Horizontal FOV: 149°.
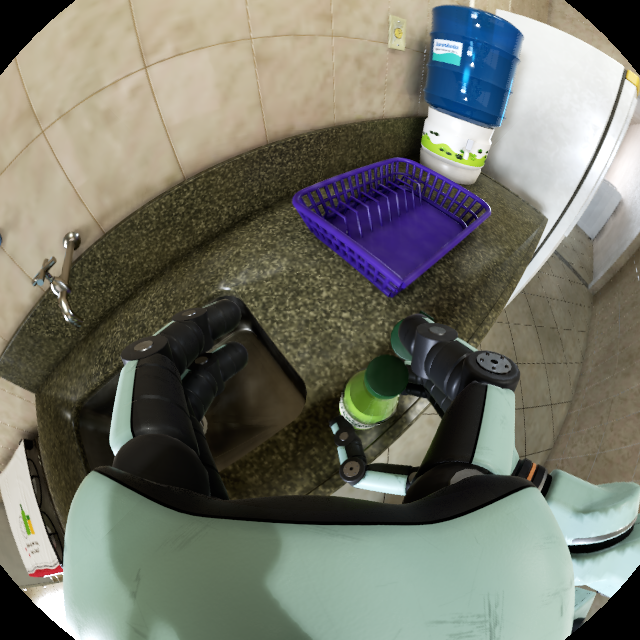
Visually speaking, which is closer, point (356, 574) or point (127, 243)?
point (356, 574)

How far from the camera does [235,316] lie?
0.465 ft

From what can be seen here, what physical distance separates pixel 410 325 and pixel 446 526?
0.123 metres

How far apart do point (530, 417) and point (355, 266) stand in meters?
1.576

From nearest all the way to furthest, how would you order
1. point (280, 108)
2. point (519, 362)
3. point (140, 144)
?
point (140, 144), point (280, 108), point (519, 362)

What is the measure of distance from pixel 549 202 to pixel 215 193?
48.55 inches

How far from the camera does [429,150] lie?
0.604m

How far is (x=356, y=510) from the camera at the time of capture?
2.8 cm

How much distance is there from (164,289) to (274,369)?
306 millimetres

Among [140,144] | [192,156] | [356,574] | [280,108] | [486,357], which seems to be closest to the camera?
[356,574]

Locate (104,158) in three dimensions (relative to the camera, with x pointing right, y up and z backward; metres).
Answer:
(-0.380, 0.285, -0.236)

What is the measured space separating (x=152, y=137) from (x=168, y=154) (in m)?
0.052

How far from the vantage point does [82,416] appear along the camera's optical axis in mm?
344

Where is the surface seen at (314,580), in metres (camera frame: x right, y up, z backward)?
(-0.001, -0.027, -0.015)

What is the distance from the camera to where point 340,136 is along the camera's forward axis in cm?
51.9

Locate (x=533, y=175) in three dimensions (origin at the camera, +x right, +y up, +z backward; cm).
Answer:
(89.8, 60.8, -60.4)

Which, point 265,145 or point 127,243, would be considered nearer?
point 127,243

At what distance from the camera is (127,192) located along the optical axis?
1.039ft

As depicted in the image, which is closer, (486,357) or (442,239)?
(486,357)

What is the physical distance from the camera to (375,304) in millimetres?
410

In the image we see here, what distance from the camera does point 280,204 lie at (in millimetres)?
571

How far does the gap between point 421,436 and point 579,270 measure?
285.3 centimetres

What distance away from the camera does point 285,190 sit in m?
0.559
